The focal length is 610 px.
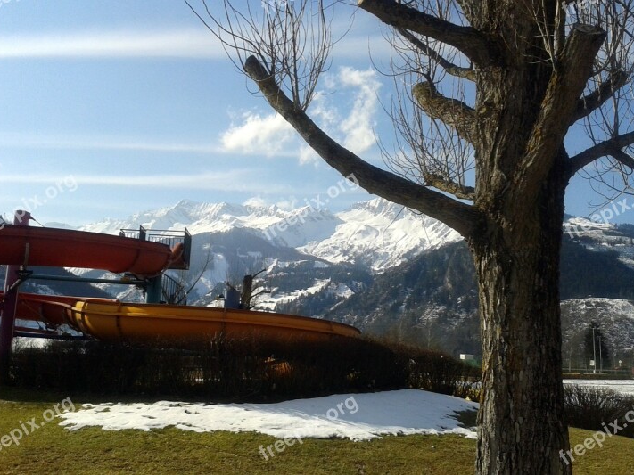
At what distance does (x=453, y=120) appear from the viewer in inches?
230

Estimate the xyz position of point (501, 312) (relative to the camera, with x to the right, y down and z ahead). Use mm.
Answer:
(1305, 529, 4245)

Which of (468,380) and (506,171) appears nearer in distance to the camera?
(506,171)

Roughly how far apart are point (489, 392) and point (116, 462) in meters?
4.63

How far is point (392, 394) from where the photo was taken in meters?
11.3

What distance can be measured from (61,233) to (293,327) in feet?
16.7

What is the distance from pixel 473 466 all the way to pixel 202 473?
349cm

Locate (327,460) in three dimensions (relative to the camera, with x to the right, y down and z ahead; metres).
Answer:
(0.13, 2.76, 7.48)

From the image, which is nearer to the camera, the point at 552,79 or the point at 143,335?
the point at 552,79

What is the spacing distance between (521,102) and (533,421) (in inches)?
91.9

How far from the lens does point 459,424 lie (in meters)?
9.91

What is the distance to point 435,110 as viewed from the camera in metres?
6.00

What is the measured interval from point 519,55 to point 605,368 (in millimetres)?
63244

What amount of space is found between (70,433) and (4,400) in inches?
96.5

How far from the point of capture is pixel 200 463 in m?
7.06

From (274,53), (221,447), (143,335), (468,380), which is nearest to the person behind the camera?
(274,53)

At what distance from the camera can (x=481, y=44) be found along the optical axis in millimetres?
4582

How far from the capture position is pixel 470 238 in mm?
4511

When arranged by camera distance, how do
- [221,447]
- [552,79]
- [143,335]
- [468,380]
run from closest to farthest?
[552,79] → [221,447] → [143,335] → [468,380]

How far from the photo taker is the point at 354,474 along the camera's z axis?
7.16 metres

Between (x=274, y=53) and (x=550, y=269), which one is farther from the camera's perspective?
(x=274, y=53)

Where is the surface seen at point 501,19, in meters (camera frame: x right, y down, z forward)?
(1.45, -1.71, 4.70)

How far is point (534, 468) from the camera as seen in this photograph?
4119mm
